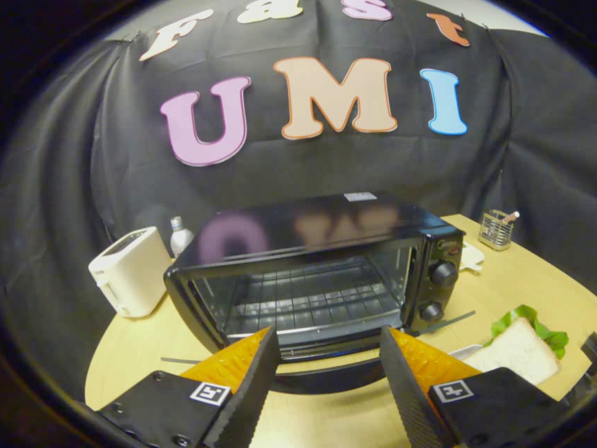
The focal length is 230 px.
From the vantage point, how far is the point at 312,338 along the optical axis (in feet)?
0.881

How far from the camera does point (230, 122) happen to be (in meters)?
0.611

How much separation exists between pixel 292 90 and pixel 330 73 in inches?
5.21

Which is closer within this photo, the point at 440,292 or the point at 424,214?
the point at 440,292

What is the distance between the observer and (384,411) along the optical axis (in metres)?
0.162

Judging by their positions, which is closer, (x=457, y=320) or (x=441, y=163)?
(x=457, y=320)

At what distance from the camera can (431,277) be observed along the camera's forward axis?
22.6 centimetres

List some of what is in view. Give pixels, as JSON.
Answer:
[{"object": "black metal toaster oven", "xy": [314, 277]}]

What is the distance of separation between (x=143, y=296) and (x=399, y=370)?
50.4 cm

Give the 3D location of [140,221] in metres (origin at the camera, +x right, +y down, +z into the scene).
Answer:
(-0.590, -0.029, 0.704)

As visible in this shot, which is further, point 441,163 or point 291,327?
point 441,163

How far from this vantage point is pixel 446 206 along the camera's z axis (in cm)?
72.3

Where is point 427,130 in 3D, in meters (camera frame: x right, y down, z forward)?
(0.411, -0.373, 0.621)

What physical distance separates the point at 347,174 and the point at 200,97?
56.1 centimetres

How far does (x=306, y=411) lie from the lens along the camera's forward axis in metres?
0.182

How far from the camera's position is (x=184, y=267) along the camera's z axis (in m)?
0.207

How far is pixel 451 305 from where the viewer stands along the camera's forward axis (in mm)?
320

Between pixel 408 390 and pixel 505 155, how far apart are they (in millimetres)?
1137
